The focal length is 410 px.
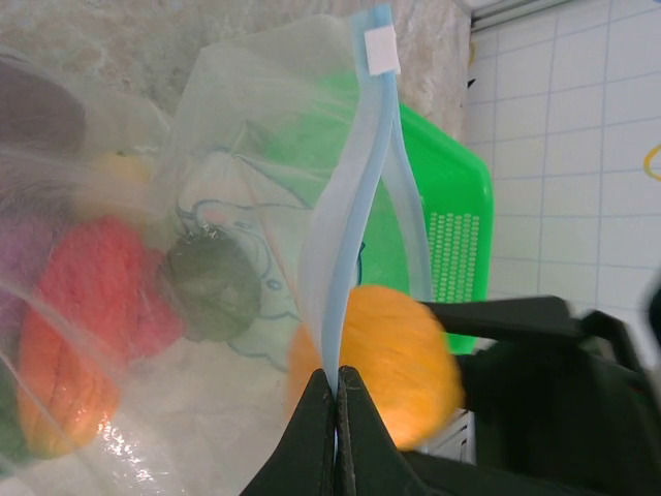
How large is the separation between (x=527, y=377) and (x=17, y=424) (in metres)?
0.284

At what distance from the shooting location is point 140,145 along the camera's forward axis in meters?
0.313

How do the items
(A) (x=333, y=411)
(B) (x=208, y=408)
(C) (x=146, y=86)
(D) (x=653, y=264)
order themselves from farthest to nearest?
(D) (x=653, y=264) > (B) (x=208, y=408) > (C) (x=146, y=86) > (A) (x=333, y=411)

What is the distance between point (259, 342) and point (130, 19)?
0.901 ft

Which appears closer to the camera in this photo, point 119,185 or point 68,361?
point 68,361

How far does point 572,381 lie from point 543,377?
15 millimetres

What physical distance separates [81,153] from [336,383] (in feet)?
0.925

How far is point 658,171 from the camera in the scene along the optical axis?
594 mm

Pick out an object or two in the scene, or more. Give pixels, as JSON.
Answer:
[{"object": "clear floppy bag", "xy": [239, 115]}]

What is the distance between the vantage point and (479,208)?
0.565m

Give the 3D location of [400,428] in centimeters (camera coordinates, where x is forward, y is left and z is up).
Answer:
(11.3, -2.0, -5.0)

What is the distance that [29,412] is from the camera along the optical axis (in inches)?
9.46

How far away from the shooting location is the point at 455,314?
14.4 centimetres

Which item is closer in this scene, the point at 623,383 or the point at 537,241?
the point at 623,383

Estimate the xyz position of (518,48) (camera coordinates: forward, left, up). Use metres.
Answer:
(0.726, -0.344, 0.366)

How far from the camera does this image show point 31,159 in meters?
0.257

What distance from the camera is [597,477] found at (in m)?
0.118

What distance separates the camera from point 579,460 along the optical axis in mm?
126
